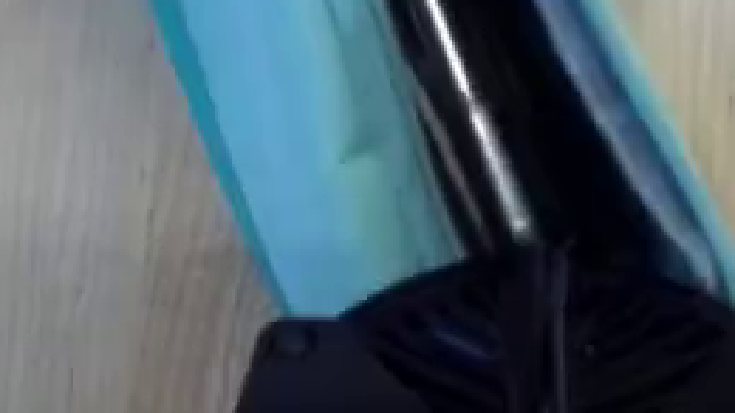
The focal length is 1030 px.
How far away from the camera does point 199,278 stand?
0.260 m

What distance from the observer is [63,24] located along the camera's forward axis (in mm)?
268

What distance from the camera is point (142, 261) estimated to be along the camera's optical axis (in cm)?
26.0

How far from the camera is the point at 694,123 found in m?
0.272

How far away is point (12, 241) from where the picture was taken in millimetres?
260

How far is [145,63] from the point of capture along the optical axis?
267 millimetres

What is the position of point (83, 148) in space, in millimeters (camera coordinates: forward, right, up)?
(264, -67, 14)

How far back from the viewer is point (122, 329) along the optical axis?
0.846 ft

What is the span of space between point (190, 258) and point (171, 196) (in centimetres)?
1.6

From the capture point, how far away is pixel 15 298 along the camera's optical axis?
0.846 ft

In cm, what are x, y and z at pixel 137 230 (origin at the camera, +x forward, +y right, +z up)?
(26.1, -5.4, -0.6)
